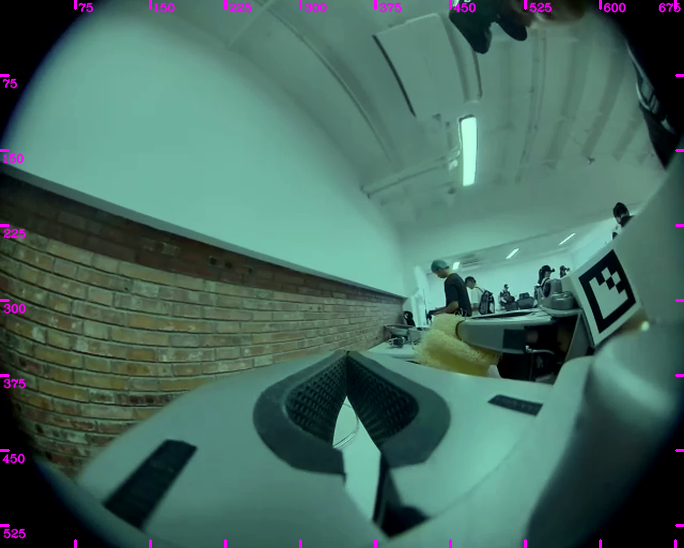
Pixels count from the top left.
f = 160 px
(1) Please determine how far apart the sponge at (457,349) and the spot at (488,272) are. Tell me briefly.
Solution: About 17.1 ft.
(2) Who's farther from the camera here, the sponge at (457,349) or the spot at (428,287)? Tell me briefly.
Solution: The spot at (428,287) is further away.
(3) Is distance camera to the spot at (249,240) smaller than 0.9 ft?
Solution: No
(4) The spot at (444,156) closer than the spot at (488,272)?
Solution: Yes
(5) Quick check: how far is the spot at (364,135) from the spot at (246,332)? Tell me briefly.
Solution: Estimated: 7.5 ft.
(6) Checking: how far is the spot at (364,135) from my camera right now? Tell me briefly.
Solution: 5.3 ft from the camera.
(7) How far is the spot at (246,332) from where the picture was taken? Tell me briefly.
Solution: 2.2 ft, roughly.
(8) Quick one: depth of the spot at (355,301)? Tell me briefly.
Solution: Depth: 5.3 ft.
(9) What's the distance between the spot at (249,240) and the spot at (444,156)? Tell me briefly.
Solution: Roughly 7.3 ft.
